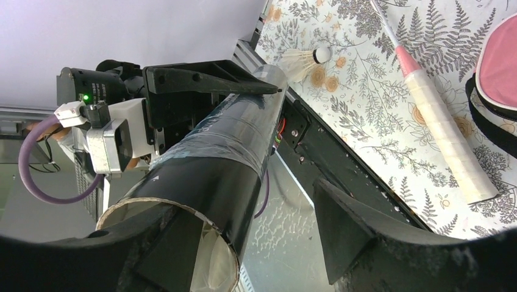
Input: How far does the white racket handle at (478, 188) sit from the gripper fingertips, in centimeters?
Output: Close to 25.4cm.
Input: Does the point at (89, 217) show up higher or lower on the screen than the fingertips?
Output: In the picture, the point at (89, 217) appears lower than the fingertips.
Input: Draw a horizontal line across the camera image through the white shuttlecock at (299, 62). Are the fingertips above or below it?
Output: In the camera image, the fingertips are below the white shuttlecock at (299, 62).
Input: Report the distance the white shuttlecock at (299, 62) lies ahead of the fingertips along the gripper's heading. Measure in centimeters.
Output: 34.9cm or so.
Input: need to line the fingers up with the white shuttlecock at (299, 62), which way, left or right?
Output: My answer: right.
